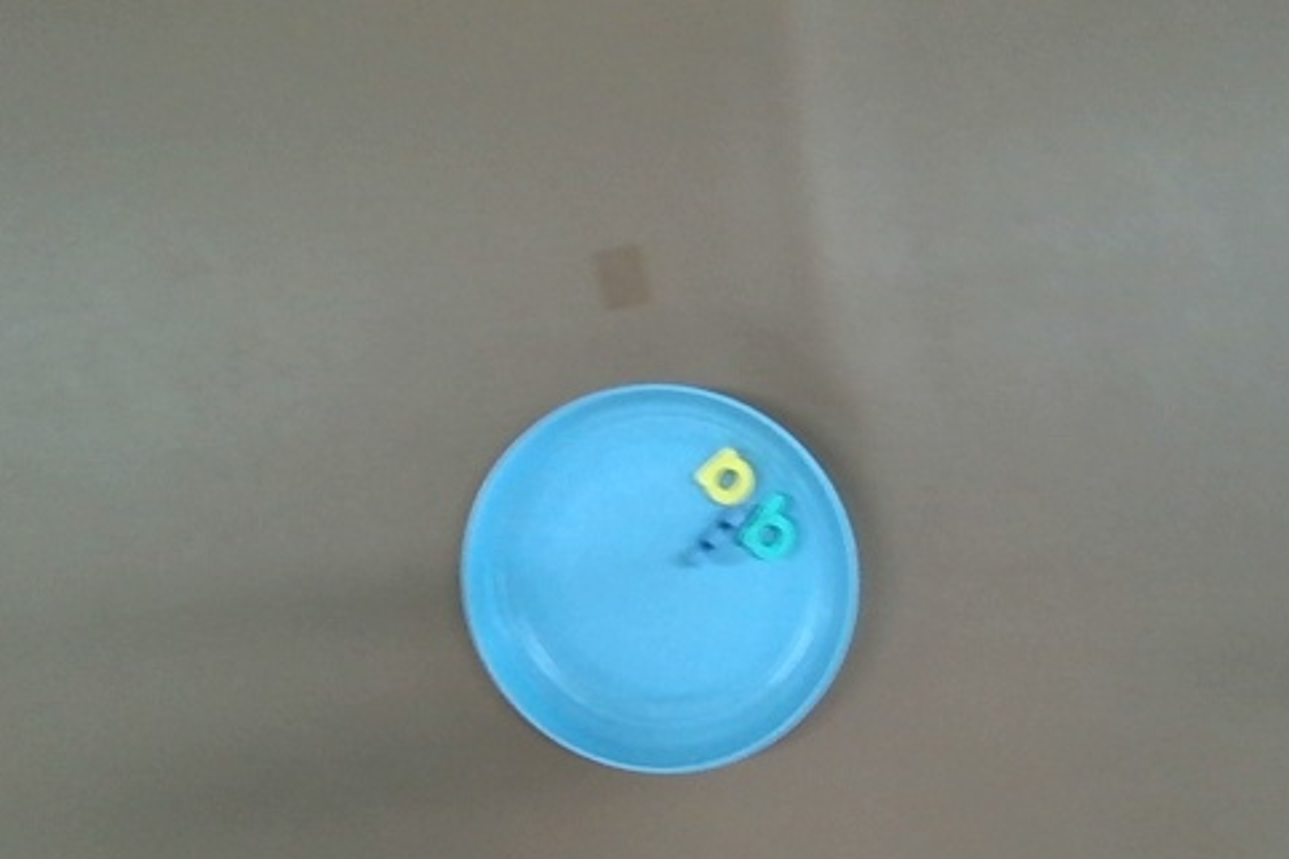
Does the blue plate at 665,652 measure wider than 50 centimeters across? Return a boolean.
false
